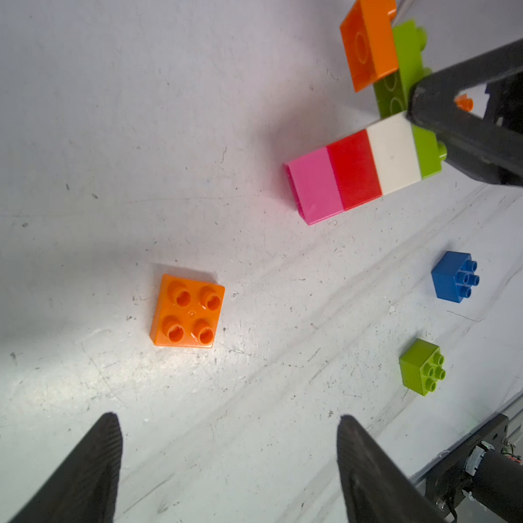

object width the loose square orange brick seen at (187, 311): 0.033 m
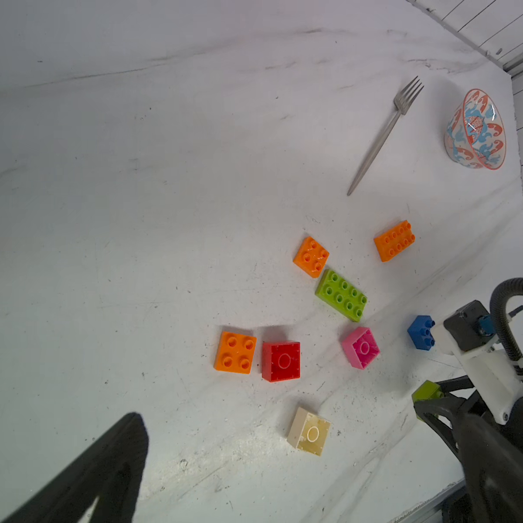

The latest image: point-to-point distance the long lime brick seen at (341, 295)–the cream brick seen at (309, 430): 0.132 m
